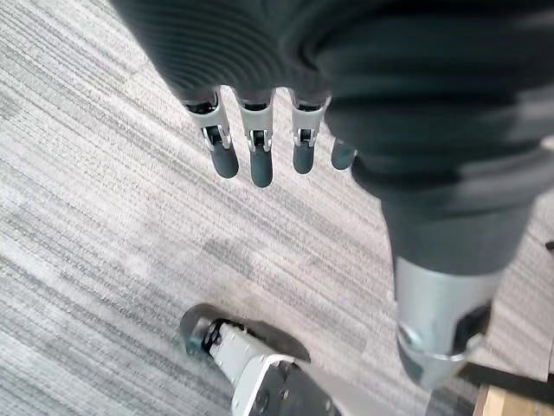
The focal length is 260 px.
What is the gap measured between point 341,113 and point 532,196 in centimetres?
3.9

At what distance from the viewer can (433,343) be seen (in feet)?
0.214

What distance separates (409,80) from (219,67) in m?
0.051

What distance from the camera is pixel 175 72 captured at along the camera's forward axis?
76mm

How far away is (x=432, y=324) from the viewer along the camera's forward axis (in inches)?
2.49

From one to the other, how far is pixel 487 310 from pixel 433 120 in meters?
0.047

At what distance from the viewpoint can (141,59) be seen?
410mm

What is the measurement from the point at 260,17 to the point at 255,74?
0.020 meters

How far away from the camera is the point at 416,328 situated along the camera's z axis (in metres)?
0.066

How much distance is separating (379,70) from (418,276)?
45mm

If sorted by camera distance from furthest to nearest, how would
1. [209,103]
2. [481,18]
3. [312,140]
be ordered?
[312,140] → [209,103] → [481,18]

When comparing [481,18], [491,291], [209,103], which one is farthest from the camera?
[209,103]

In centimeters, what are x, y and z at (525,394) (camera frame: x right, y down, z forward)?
(24.5, 18.1, 25.7)

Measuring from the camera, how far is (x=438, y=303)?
6.0 centimetres

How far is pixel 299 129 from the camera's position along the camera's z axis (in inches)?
6.00

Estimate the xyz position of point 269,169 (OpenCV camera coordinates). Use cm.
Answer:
(-0.9, -3.1, 17.1)

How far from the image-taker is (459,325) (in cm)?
6.1

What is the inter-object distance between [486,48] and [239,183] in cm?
38.0

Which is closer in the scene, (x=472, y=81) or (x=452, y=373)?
(x=472, y=81)

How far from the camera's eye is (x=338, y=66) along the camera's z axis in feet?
0.167

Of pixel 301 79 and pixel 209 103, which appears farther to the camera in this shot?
pixel 209 103

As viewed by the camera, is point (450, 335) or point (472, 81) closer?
point (472, 81)

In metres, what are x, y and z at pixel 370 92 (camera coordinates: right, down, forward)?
(0.017, -0.024, 0.049)
